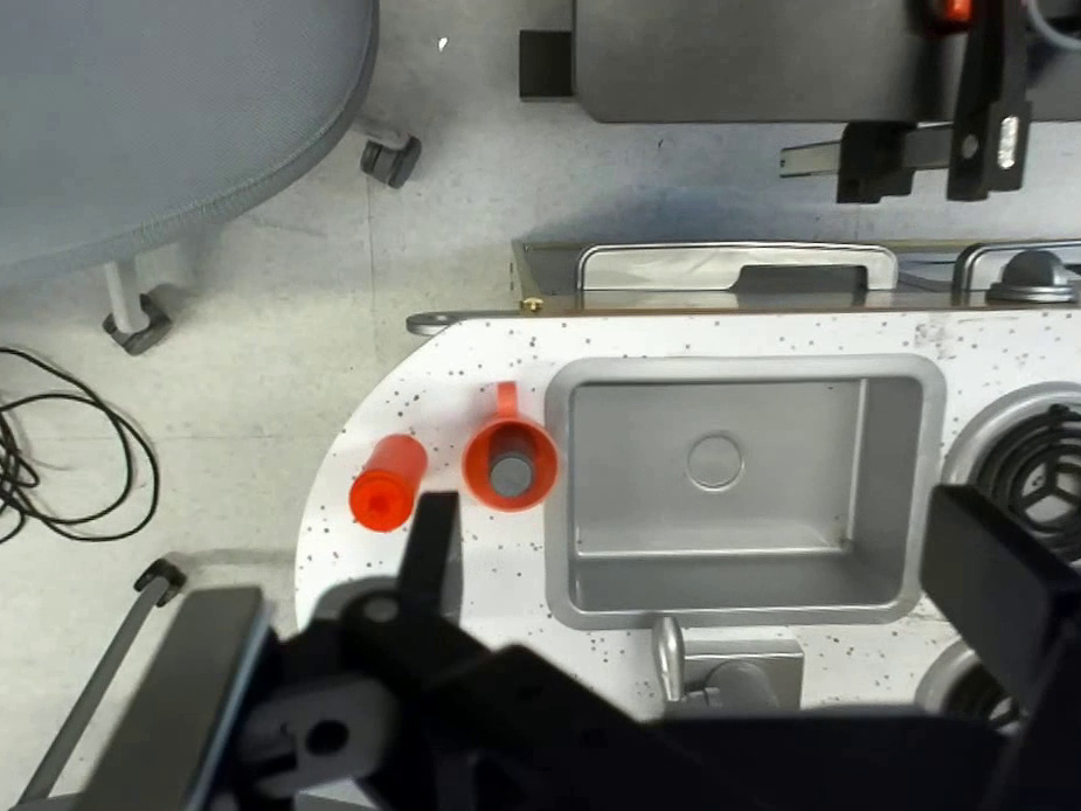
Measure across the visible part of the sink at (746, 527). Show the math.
Physical size ≈ 17.9 cm
Edge pixels: (743, 357), (748, 623)
Size in the image = √((748 − 743)² + (623 − 357)²) = 266 px
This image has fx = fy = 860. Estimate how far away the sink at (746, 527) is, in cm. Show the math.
Depth = focal length × physical size ÷ size in the image = 860 × 17.9 ÷ 266 = 57.9 cm
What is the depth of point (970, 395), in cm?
53.9
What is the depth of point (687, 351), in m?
0.53
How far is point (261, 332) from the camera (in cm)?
107.1
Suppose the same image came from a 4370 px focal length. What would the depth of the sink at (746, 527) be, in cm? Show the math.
Depth = focal length × physical size ÷ size in the image = 4370 × 17.9 ÷ 266 = 294.1 cm
